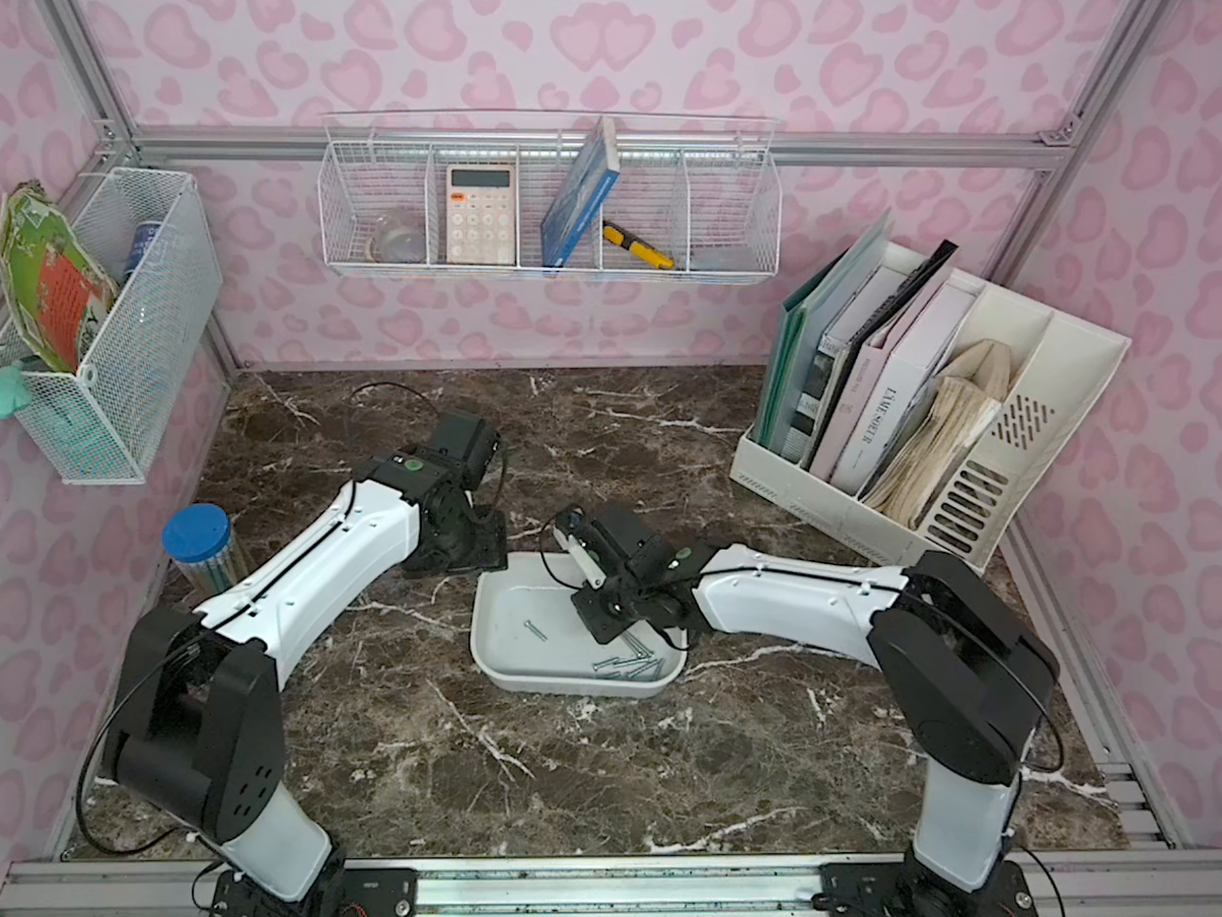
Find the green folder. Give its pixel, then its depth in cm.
(805, 316), 84.5 cm
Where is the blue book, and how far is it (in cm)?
(597, 166), 88.3 cm
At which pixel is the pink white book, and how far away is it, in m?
(911, 343), 0.889 m
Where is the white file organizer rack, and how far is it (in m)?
(992, 440), 1.062 m
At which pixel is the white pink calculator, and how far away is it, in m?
(480, 199), 0.966 m
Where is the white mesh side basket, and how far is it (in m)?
(104, 419), 0.743 m
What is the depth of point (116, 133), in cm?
92.9
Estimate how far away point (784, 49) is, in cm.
90.4
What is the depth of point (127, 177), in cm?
91.0
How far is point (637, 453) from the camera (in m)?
1.119
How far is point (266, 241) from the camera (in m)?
1.100
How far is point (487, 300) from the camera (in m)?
1.185
